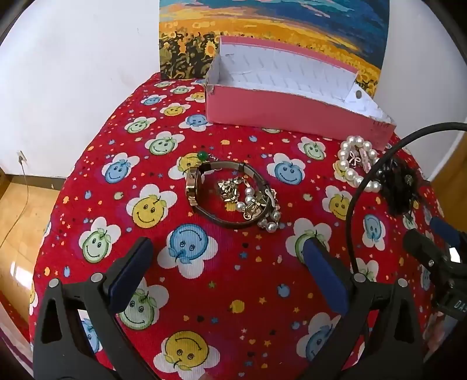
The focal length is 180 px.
Prompt: To bring the sunflower painting toward the wristwatch, should the gripper drag it rightward in the image?
Response: Yes.

Prompt: After the wrist spins the camera half a turn around its viewing axis, where would the sunflower painting be relative to the wristwatch: right or left?
Response: Right.

Prompt: Suppose the image is a map with north at the bottom. Is the sunflower painting north of the wristwatch?
Response: No.

Prompt: Were the two exactly the same model, which would appear tinier in this gripper's view, the sunflower painting or the wristwatch?
Response: The sunflower painting.

Prompt: In a camera coordinate system whose z axis points into the scene, would the wristwatch sit at a lower z than the sunflower painting?
Response: Yes.

Prompt: Compared with the sunflower painting, does the wristwatch have more room between it and the photo's bottom edge?
Response: No.

